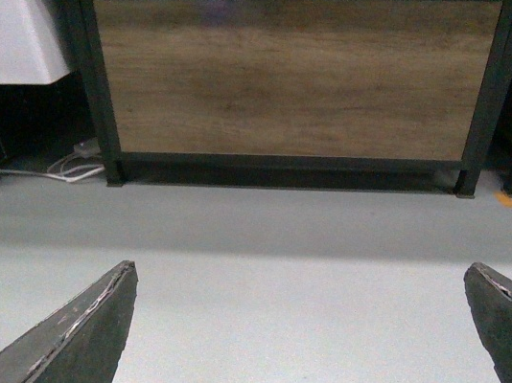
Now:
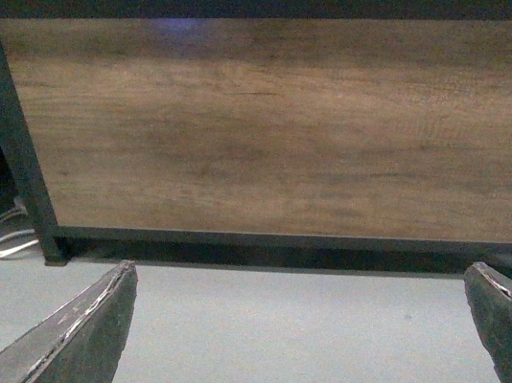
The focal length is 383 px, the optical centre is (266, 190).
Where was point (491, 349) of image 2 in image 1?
on the gripper
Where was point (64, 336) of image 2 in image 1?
on the gripper
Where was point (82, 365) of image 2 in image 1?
on the gripper
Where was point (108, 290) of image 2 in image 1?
on the gripper
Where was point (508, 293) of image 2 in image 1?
on the gripper
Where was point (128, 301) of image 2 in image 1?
on the gripper
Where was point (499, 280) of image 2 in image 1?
on the gripper
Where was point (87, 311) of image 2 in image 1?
on the gripper
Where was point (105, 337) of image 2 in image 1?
on the gripper
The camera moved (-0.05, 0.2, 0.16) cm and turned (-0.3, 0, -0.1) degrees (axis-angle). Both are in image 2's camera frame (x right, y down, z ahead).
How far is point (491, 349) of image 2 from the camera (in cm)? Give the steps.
Match in image 1: it moves with the camera, so can't triangulate
Depth by eye ≈ 8.9 cm
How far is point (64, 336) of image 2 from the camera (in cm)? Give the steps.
Match in image 1: it moves with the camera, so can't triangulate
Depth by eye ≈ 7.0 cm
